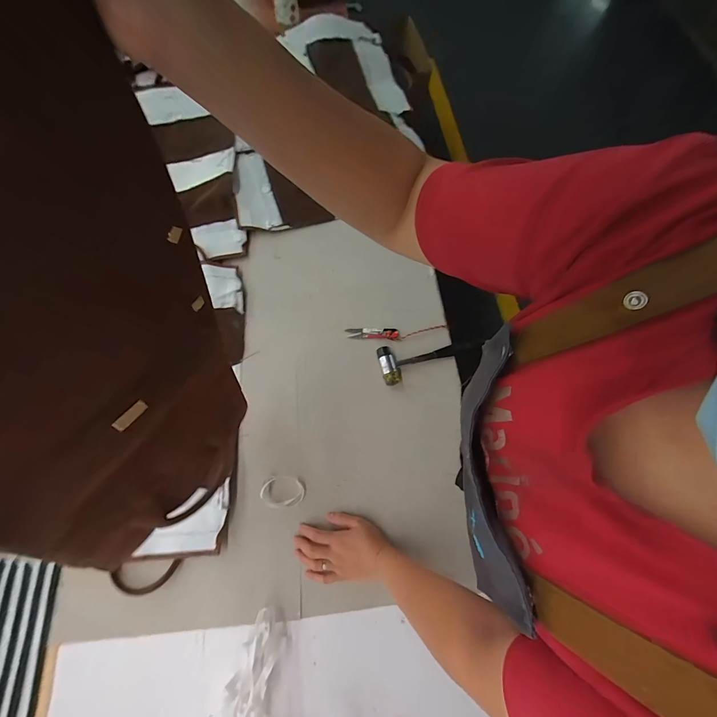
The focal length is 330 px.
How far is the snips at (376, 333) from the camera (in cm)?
64.4
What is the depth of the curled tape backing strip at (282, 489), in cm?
54.7
